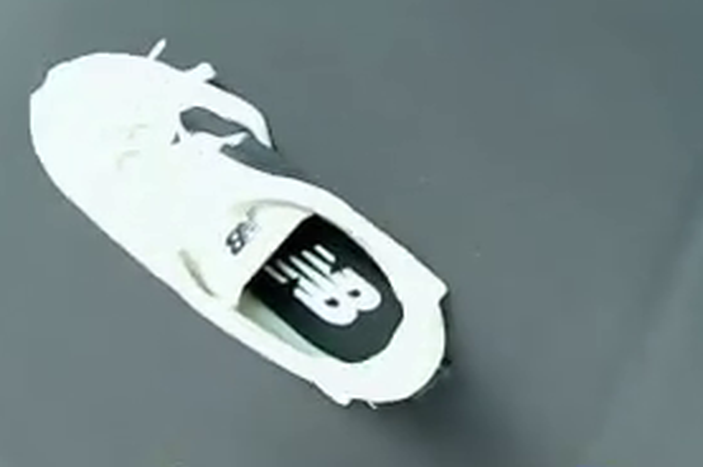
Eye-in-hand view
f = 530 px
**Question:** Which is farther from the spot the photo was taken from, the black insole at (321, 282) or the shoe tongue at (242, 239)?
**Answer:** the black insole

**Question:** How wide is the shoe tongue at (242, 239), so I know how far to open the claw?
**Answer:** around 0.05 meters

